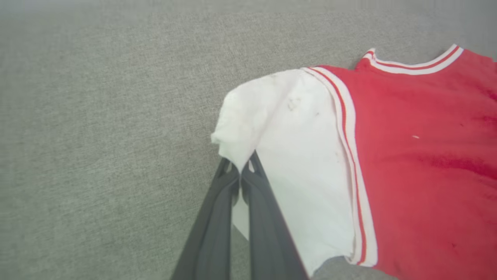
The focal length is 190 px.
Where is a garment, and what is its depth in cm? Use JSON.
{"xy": [414, 114], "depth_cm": 16.6}
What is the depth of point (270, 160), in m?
0.14
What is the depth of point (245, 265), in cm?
12.5
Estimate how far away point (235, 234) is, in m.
0.13
